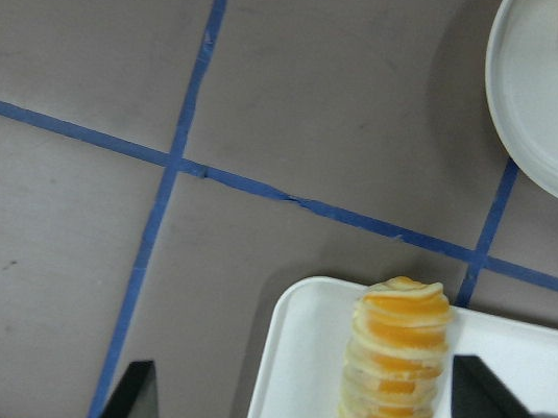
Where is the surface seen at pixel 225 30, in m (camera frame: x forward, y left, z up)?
(0.342, 0.038, 0.128)

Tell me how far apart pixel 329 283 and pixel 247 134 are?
12.5 cm

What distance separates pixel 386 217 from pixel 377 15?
0.146m

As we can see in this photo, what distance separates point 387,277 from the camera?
368 mm

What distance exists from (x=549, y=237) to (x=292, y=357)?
21.1 centimetres

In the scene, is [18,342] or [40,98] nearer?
[40,98]

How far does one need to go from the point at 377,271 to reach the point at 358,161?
84 millimetres

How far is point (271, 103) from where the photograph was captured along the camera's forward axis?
0.350 m

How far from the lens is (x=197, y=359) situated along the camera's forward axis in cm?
37.5

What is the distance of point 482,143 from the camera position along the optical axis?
1.166 ft

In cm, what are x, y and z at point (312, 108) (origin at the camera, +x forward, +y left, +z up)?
(35.0, -2.4, 7.3)

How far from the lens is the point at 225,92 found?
348 millimetres

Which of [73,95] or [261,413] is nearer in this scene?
[73,95]

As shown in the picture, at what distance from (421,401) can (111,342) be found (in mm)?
230

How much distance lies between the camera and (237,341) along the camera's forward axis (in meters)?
0.374

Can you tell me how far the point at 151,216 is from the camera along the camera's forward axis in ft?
1.181

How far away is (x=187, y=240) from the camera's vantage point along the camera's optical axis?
0.363 metres

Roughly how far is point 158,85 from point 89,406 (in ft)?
0.830

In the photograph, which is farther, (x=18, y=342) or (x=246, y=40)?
(x=18, y=342)

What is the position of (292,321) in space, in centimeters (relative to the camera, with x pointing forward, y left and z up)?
(36.9, -1.0, -8.5)

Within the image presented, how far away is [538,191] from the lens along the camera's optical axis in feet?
1.183
